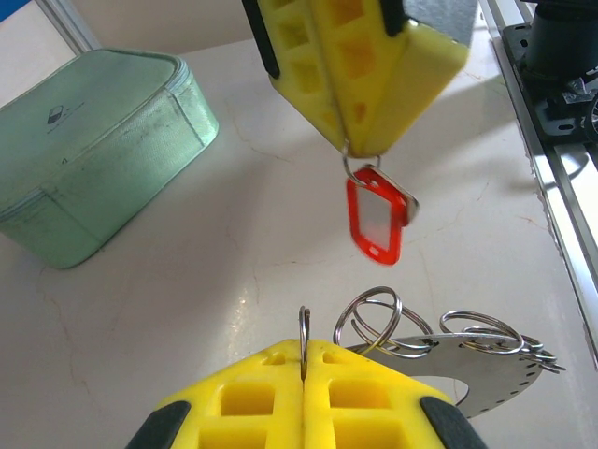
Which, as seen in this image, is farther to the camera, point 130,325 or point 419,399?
point 130,325

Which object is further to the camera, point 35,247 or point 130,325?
point 35,247

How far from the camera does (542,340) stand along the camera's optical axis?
0.722 ft

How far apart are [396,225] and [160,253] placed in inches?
11.31

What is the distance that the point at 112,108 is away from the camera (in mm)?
377

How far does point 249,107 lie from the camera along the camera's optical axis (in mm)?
475

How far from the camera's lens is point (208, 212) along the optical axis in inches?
14.53

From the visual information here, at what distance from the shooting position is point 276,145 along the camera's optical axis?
40.9 centimetres

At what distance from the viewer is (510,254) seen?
0.849 ft

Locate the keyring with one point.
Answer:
(508, 327)

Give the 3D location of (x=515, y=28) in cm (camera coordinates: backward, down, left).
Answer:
(-41.5, -22.3, -24.6)

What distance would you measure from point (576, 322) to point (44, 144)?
47.1 cm

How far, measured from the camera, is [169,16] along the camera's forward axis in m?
0.689

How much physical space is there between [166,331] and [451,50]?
0.281 metres

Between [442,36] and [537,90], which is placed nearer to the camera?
[442,36]

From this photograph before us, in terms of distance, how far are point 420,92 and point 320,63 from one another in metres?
0.028

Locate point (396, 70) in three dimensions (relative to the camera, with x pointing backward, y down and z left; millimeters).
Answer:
(-88, -37, -23)

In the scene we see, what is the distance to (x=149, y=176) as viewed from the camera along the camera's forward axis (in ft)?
1.283

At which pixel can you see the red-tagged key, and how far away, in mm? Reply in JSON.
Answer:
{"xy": [376, 218], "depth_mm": 123}
